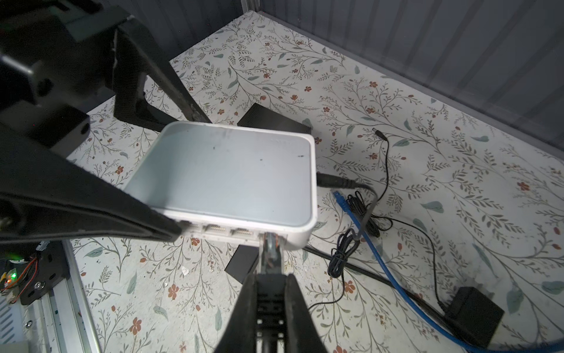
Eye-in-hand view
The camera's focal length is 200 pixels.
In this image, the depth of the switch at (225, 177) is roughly 0.11 m.
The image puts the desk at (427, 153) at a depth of 0.36 m.
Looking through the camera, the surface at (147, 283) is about 0.32 m away.
